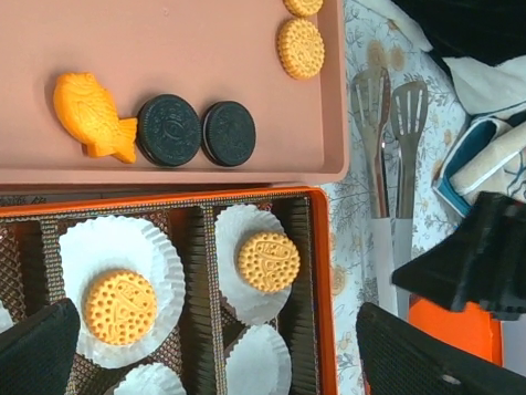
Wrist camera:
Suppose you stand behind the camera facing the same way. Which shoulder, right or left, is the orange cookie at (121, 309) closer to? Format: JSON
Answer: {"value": "left"}
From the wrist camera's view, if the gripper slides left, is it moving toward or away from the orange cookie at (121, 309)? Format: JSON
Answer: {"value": "toward"}
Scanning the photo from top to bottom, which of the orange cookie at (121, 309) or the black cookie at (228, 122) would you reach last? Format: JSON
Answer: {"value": "the orange cookie"}
